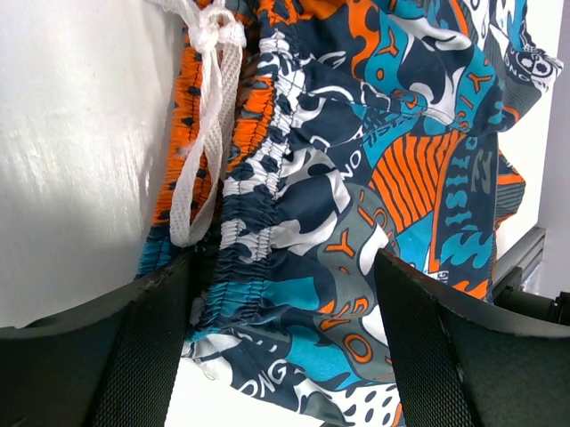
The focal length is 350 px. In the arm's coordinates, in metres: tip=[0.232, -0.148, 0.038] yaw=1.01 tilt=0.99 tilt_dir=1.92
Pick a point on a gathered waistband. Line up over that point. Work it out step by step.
Gathered waistband: at (258, 205)
Spot straight below the gripper: (281, 256)
Offset right in the picture ≈ -0.009 m
Offset up in the picture ≈ 0.023 m
Picture right, in the arm's axes = (cos(yaw), sin(yaw)) = (cos(1.01), sin(1.01)) = (0.532, 0.847)
Picture up, in the arm's axes = (-sin(yaw), cos(yaw)) = (-0.847, 0.532)
Move = offset right * picture right + offset up * picture up = -0.009 * (0.532, 0.847) + 0.023 * (-0.847, 0.532) = (-0.024, 0.005) m
Target = tip + move = (0.232, -0.148) + (-0.024, 0.005) = (0.208, -0.143) m
Length of the move = sqrt((-0.024)^2 + 0.005^2) = 0.025 m
Lined up before moving (within 0.02 m)? 0.025 >= 0.02, so no
